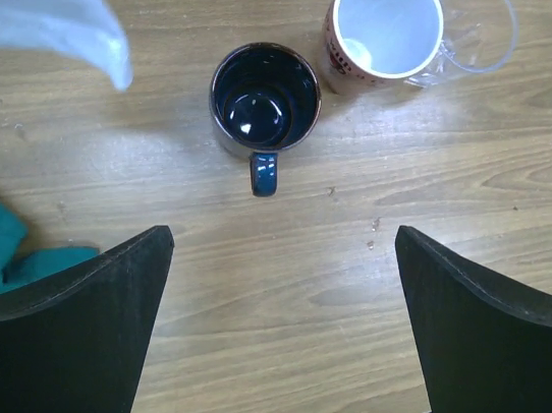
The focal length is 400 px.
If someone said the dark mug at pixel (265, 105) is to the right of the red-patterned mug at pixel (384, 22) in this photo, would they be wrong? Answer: Yes
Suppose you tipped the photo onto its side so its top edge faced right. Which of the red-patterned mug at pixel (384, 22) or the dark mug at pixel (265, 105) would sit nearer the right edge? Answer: The red-patterned mug
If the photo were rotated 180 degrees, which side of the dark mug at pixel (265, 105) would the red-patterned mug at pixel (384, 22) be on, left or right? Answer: Left
